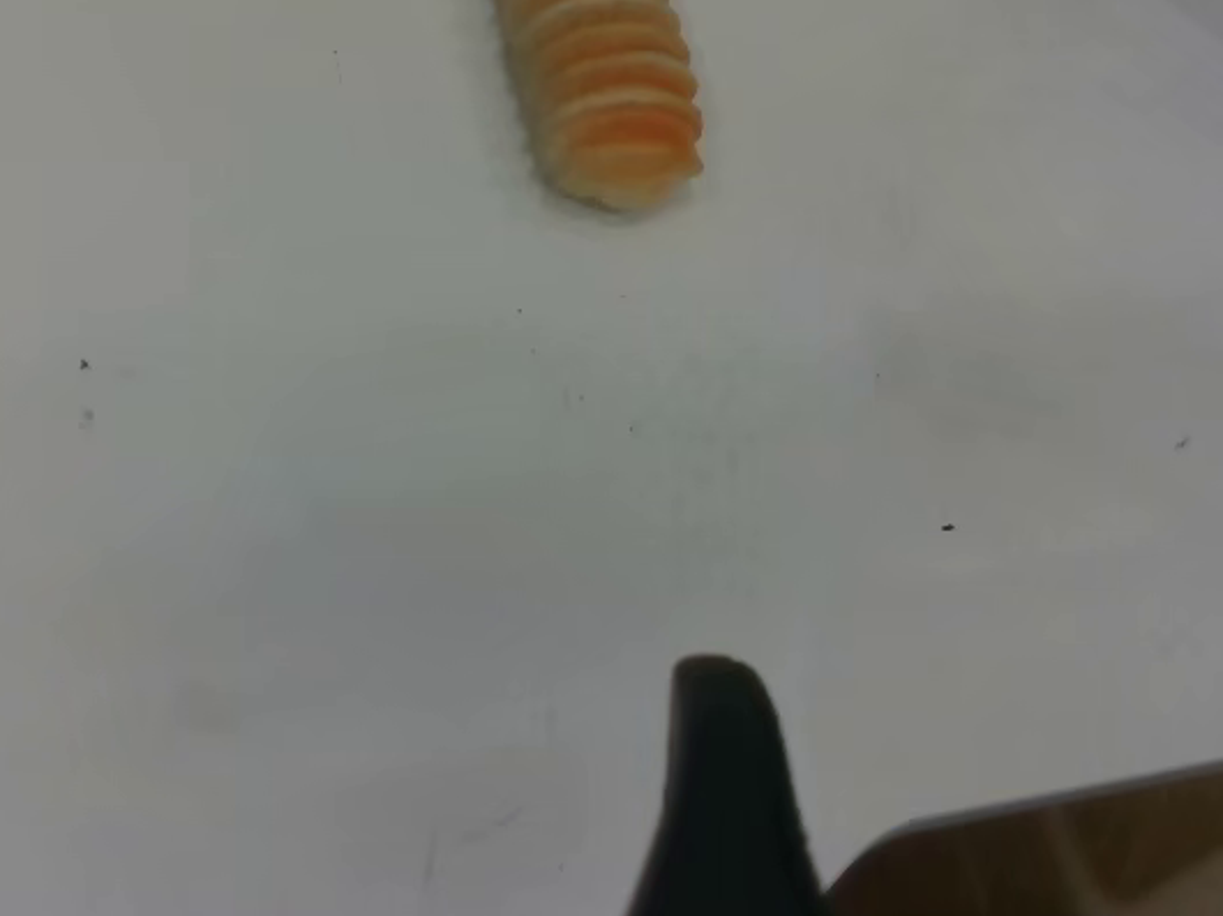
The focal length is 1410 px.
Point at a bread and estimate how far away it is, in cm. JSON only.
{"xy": [596, 44], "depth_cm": 51.1}
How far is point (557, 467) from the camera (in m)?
0.478
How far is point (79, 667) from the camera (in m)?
0.450
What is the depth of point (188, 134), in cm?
54.7
